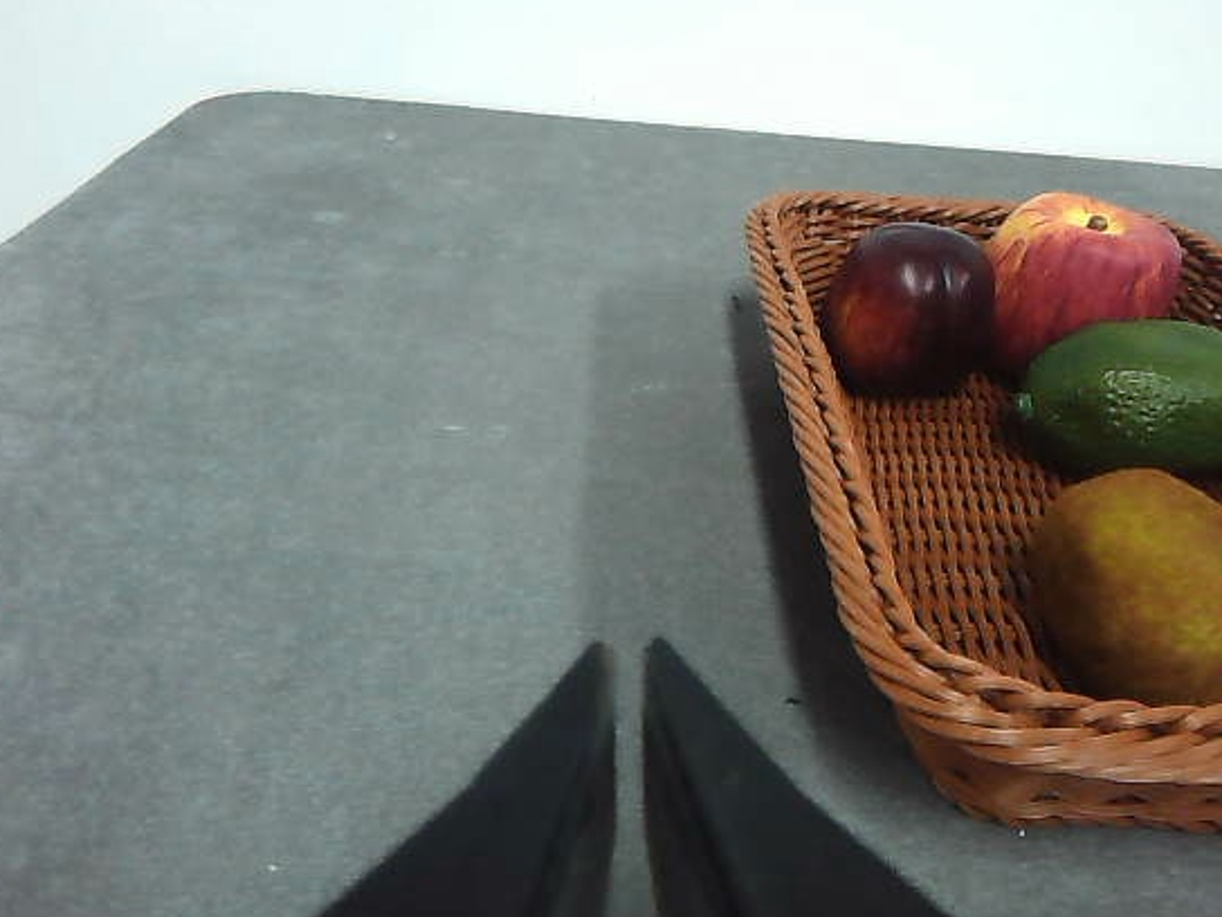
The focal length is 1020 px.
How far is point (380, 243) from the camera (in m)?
0.505
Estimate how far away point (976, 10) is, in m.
0.678
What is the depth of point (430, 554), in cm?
31.4
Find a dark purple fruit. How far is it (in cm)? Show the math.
Location: (910, 304)
Edges: (908, 223), (908, 394)
Apparent size = 394 - 223 = 171 px
Physical size: about 6.4 cm
Distance = focal length * physical size / apparent size = 1020 * 6.4 / 171 = 38.2 cm
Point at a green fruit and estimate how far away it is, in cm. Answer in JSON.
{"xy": [1146, 394], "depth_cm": 32.8}
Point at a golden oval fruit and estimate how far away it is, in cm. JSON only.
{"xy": [1169, 589], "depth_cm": 24.5}
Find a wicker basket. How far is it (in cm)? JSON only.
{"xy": [883, 563], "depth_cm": 22.9}
